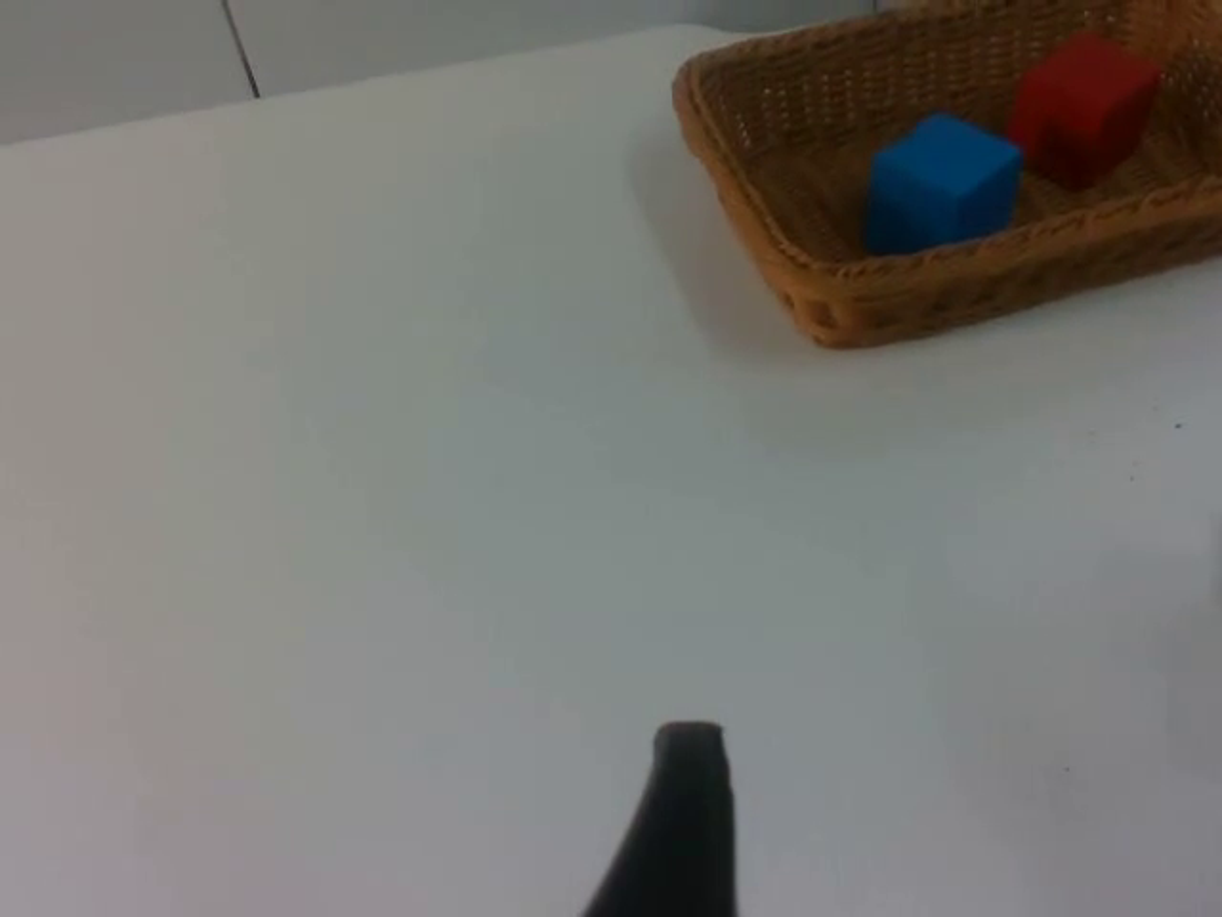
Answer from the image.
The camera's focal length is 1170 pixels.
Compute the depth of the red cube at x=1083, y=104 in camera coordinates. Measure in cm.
55.9

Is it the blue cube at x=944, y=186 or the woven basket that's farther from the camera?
woven basket

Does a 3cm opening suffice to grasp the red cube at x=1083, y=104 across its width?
no

